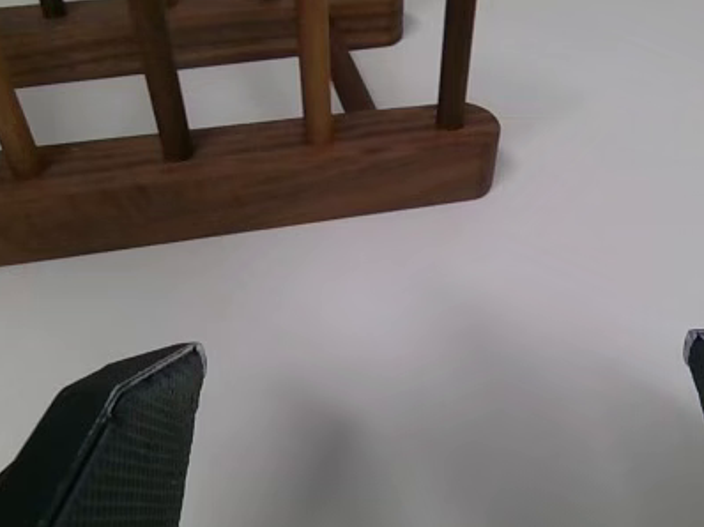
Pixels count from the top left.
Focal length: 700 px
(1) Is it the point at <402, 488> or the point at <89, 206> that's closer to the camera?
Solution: the point at <402, 488>
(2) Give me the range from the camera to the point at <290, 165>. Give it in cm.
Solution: 18.7 cm
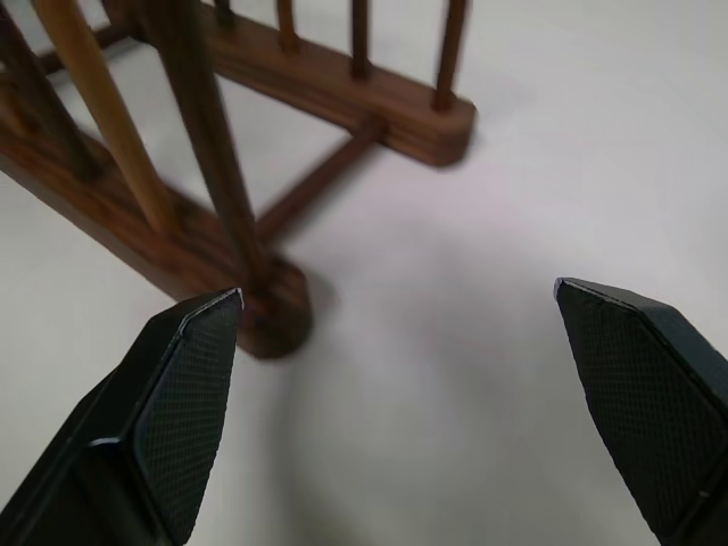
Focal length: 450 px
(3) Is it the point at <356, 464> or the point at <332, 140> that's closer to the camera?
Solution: the point at <356, 464>
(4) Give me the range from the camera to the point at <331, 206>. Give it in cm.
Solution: 17.4 cm
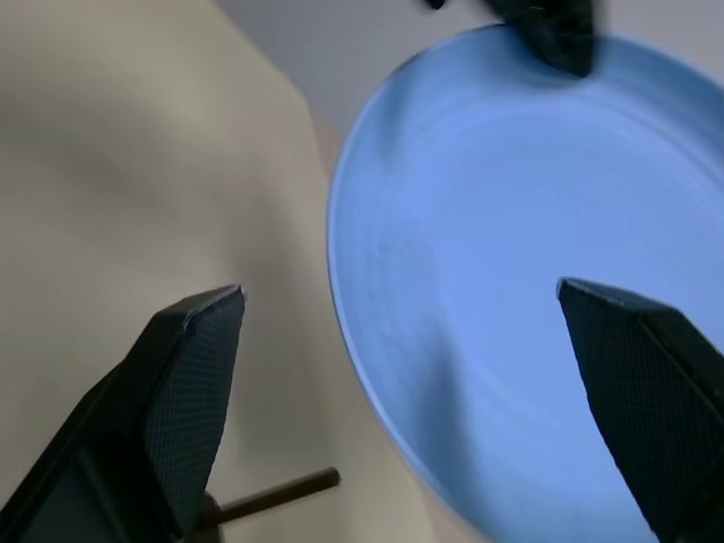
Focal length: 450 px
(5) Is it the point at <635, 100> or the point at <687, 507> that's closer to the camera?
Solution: the point at <687, 507>
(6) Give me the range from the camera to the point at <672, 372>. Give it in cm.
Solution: 6.6 cm
